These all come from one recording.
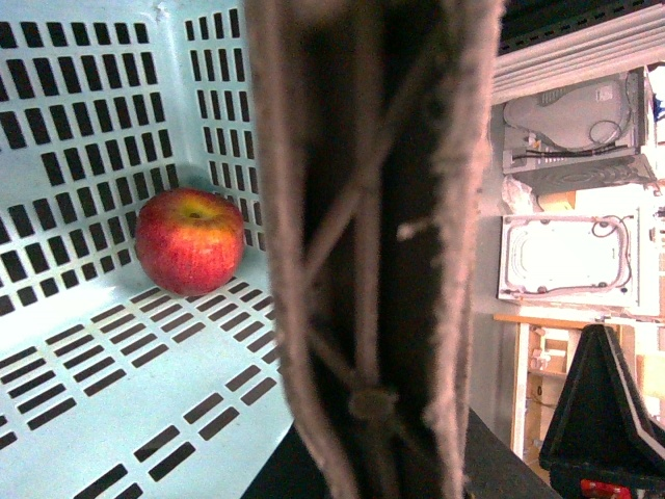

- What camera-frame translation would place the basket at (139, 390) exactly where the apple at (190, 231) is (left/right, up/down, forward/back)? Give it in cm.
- 1.9 cm to the right, 9.7 cm up, 3.5 cm forward
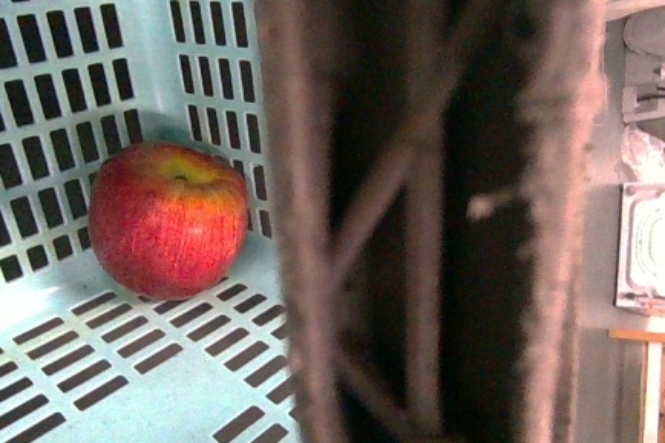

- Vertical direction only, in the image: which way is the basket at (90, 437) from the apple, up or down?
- Down
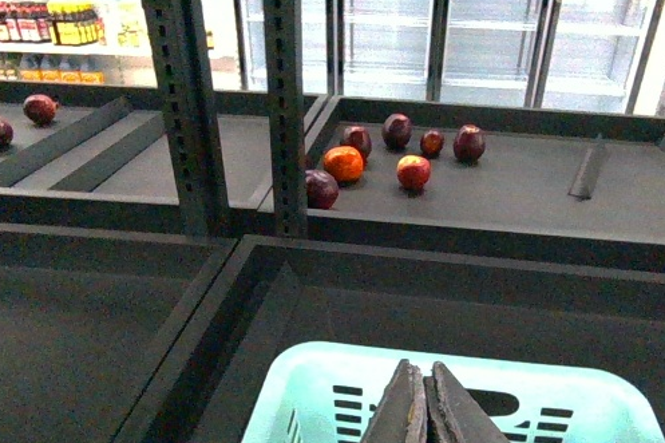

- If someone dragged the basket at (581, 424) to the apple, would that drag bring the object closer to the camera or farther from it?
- Farther
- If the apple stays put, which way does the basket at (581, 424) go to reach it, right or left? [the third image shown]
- Left
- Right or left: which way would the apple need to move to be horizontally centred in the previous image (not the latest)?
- Right
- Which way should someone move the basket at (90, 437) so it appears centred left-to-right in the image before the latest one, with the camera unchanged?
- Right
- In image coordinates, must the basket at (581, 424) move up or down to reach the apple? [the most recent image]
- Up
